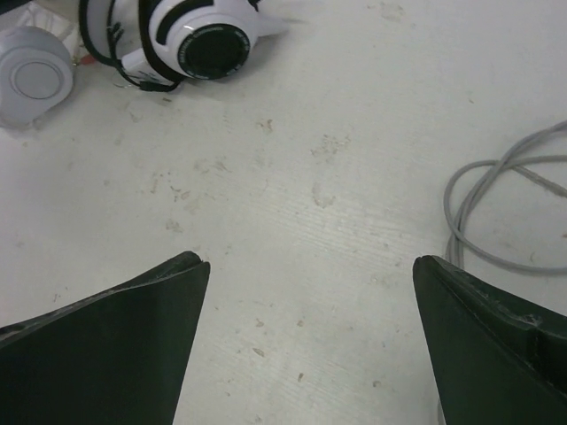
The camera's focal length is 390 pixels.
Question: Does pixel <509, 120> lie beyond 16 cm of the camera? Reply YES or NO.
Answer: YES

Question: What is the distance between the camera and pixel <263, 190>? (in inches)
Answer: approximately 14.4 in

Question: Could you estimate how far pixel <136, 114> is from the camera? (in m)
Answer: approximately 0.433 m

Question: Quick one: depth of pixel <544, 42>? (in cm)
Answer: approximately 30.3 cm

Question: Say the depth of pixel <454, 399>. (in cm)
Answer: approximately 10.3 cm

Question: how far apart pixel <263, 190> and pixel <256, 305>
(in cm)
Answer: approximately 10.5 cm

